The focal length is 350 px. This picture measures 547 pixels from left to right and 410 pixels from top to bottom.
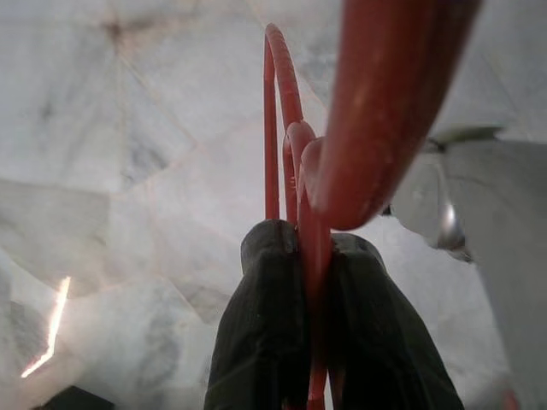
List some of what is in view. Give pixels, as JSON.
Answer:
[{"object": "red hanger", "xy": [294, 184]}]

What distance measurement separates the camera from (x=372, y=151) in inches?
2.75

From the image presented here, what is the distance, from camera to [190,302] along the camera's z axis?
80.0cm

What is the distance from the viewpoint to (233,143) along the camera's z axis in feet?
2.30

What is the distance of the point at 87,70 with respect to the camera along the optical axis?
2.355 feet

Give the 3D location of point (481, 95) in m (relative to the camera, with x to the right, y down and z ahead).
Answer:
(0.362, -0.191, 0.604)

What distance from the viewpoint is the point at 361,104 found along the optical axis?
65 millimetres

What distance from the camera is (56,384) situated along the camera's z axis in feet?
3.03

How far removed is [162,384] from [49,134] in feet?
2.16

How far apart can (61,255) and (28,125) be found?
0.31 m

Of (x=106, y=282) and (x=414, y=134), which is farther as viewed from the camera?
(x=106, y=282)

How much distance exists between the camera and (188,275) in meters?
0.78

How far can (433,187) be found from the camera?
10.63 inches

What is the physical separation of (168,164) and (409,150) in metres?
0.72

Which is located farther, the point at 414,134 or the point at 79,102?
the point at 79,102

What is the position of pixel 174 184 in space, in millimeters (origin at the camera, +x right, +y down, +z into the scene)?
(-217, -40, 747)

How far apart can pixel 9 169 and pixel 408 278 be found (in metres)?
0.94
